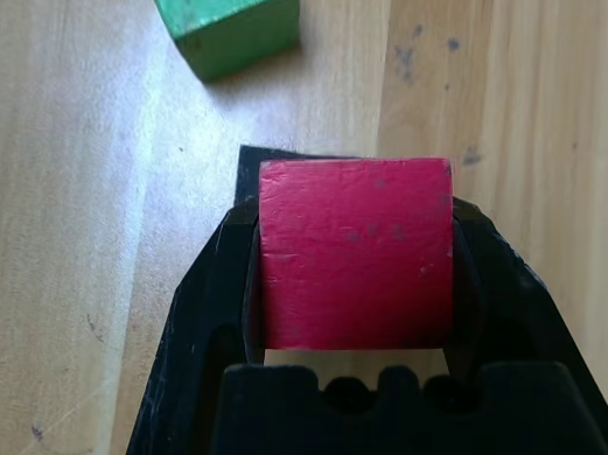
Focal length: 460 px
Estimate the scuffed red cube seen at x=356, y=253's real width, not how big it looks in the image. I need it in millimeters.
Looks like 40 mm.
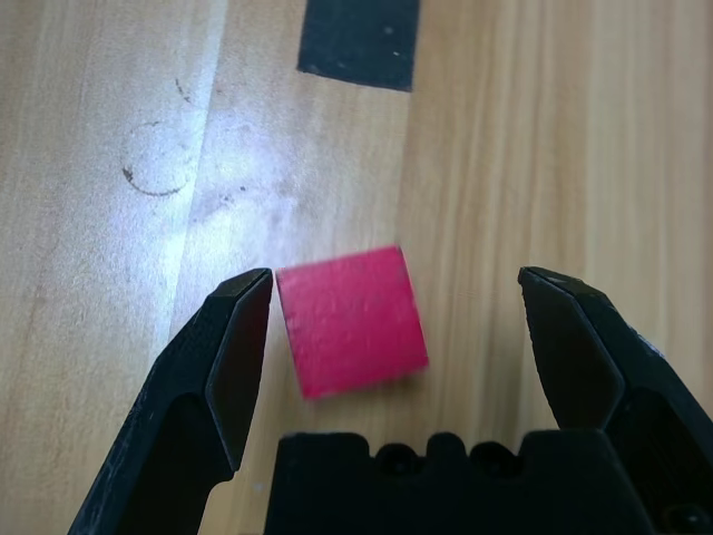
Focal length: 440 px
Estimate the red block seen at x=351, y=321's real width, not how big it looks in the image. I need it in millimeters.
Looks like 38 mm.
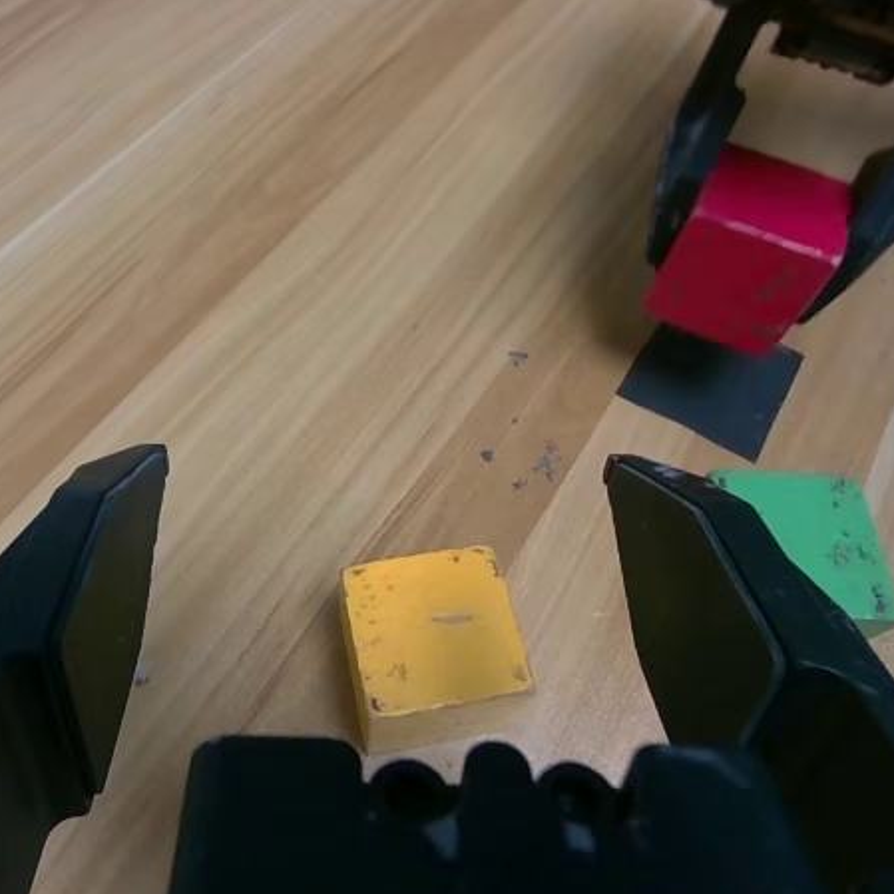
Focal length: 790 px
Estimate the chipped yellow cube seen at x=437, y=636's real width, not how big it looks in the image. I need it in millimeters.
Looks like 40 mm.
